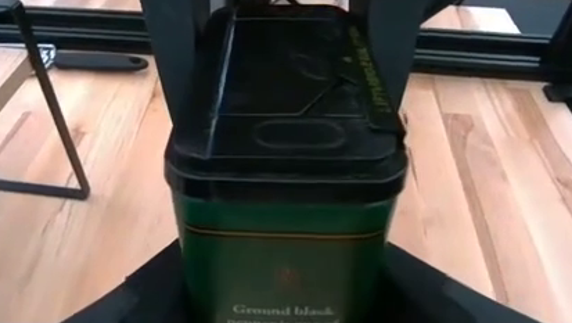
Measured from the camera, the farther of the surface at (x=94, y=190) and the black lid located at (x=287, y=136) is the surface at (x=94, y=190).
Compared with the surface at (x=227, y=61), the surface at (x=470, y=151) is farther from the lens by 39 centimeters.
The camera is separated from the surface at (x=219, y=223) by 6 centimeters.
